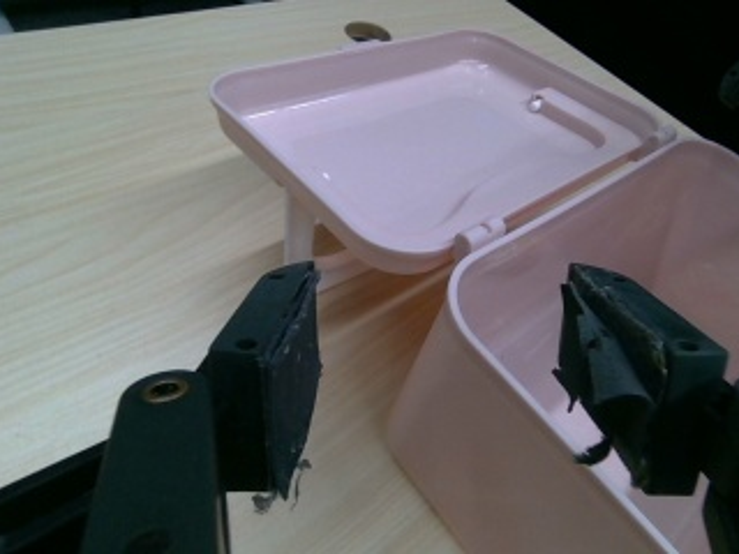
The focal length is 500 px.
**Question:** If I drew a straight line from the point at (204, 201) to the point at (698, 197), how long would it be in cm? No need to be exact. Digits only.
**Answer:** 30

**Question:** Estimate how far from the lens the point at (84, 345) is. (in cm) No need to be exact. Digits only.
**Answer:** 26

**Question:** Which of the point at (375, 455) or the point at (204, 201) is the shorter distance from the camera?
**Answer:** point at (375, 455)

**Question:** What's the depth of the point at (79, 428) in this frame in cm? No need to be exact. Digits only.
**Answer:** 24

